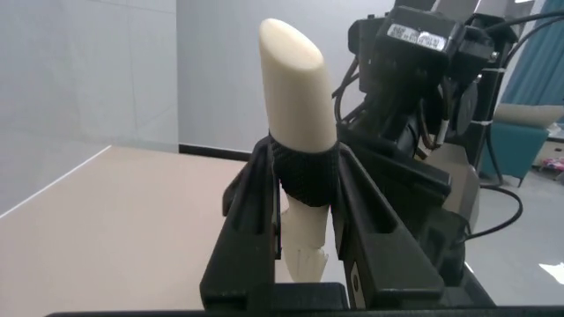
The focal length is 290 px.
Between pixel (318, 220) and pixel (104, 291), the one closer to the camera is pixel (318, 220).
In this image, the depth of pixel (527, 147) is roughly 215 centimeters.
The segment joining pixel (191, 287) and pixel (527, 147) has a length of 263 centimeters.
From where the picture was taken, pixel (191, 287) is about 46 centimeters away.
